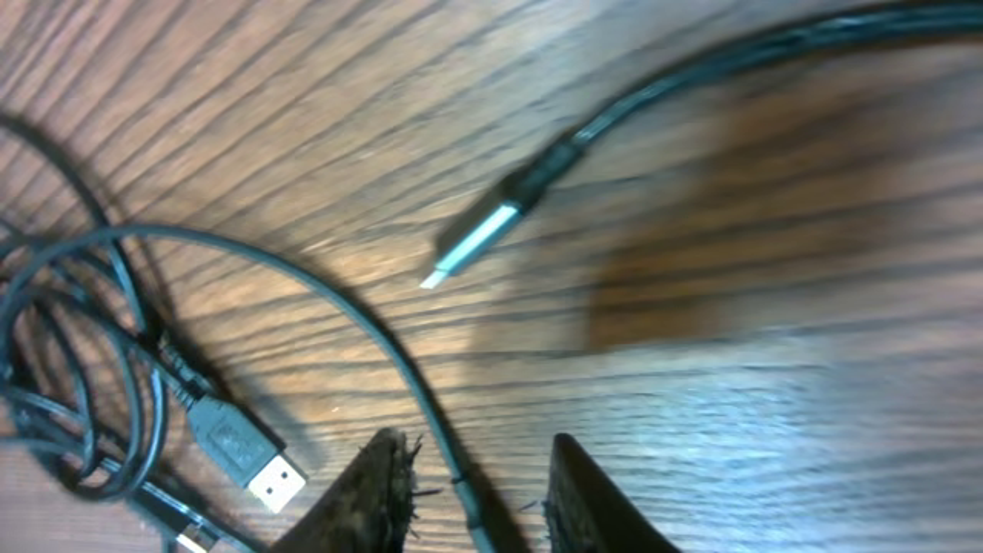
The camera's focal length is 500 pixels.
After a 100 millimeters push forward along its pointing axis, is the end effector still shy of the USB plug located at (243, 450)?
No
Would you need to slide right to line up with the USB plug located at (243, 450)?
No
